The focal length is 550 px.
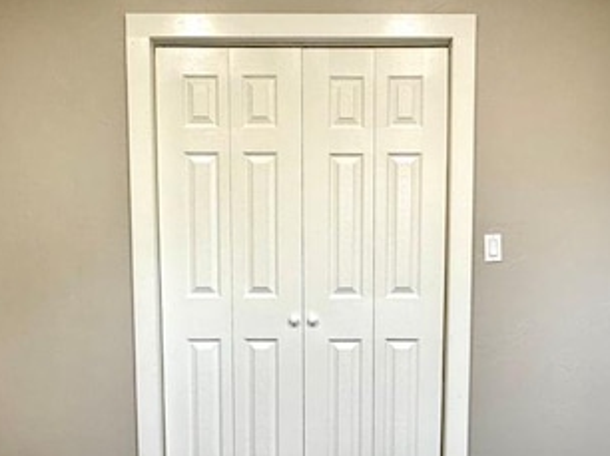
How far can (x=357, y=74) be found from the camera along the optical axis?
2189 millimetres

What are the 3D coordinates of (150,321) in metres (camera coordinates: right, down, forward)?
(-0.61, 0.37, 2.19)

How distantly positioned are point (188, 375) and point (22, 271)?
774 millimetres

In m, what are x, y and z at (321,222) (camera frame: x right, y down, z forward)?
(0.07, -0.02, 2.22)

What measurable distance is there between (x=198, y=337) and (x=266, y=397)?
1.24ft

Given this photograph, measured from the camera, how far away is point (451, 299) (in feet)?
7.19

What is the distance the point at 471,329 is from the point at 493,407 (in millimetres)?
344

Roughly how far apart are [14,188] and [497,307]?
1.96m

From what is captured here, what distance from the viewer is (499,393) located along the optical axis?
2238 mm

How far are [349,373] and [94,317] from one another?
1056 millimetres

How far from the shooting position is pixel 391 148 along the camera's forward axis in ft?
7.23

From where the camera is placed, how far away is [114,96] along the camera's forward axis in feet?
7.00

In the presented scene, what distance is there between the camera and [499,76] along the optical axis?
2154mm

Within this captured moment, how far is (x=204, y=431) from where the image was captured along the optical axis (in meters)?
2.30

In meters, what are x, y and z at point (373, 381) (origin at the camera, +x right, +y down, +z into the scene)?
(0.29, 0.64, 2.29)

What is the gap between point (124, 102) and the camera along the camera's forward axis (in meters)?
2.13

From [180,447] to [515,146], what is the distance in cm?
183

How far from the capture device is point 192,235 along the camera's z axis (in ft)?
7.30
